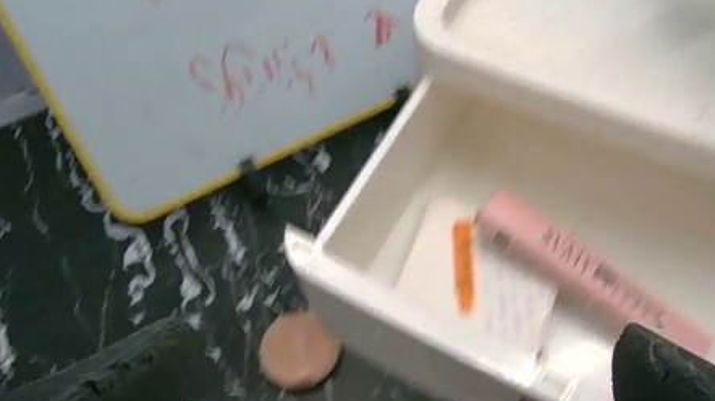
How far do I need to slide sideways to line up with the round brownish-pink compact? left by 8.1 cm
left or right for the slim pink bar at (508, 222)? right
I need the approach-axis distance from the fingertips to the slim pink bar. approx. 15.1 cm
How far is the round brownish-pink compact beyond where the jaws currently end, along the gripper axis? approx. 19.1 cm
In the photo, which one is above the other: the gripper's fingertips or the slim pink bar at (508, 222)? the slim pink bar at (508, 222)
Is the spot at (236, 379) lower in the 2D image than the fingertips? yes
